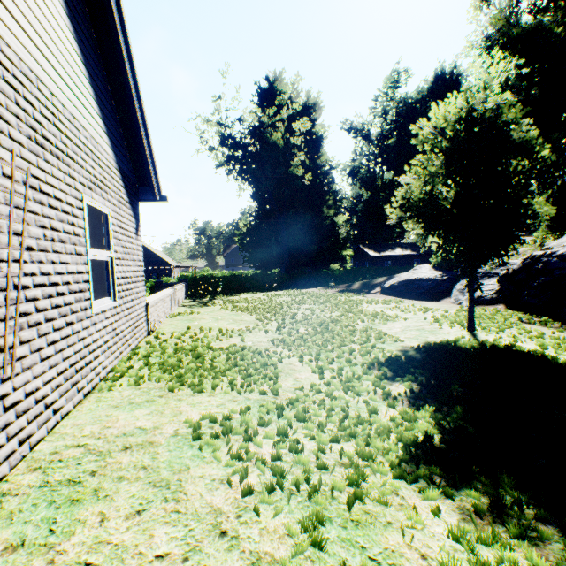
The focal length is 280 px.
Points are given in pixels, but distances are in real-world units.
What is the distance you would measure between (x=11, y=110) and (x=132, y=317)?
12.7 ft

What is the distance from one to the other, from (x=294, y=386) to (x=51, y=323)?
9.13ft

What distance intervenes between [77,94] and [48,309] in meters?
2.94

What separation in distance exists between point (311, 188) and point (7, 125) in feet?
98.6

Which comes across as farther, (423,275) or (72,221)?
(423,275)

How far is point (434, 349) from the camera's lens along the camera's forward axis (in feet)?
16.0

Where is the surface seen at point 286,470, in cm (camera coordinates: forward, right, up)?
(190, 3, -126)

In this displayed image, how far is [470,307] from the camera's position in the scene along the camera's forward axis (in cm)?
614

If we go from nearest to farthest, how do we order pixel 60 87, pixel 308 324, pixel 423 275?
pixel 60 87
pixel 308 324
pixel 423 275

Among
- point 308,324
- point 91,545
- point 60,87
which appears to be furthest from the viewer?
point 308,324

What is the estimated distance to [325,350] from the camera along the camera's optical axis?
17.0 feet

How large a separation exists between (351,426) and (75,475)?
2.26 meters

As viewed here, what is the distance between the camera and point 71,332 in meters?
3.23

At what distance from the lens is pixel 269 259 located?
106 ft

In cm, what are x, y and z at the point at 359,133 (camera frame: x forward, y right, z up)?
(4178, 1129, 2213)

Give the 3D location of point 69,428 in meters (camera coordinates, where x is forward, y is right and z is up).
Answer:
(2.82, -2.13, -1.45)

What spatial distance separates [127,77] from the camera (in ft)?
15.8

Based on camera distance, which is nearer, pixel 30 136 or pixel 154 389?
pixel 30 136

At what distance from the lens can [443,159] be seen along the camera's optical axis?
19.0ft

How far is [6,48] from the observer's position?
2.43 metres

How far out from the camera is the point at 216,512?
5.38ft

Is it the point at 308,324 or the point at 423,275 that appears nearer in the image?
the point at 308,324

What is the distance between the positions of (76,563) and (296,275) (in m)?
25.9
